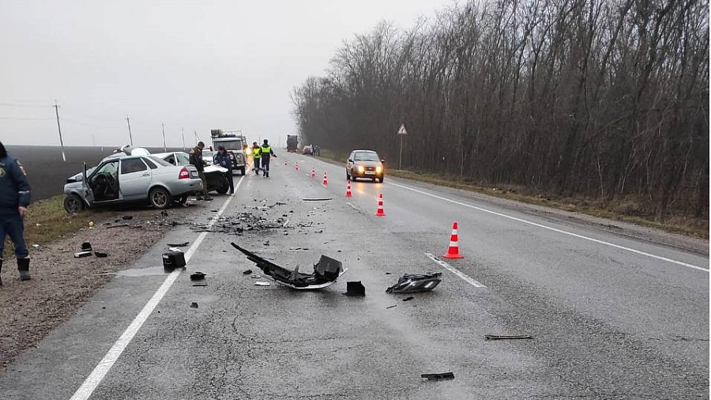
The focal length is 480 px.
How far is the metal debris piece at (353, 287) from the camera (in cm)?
611.3
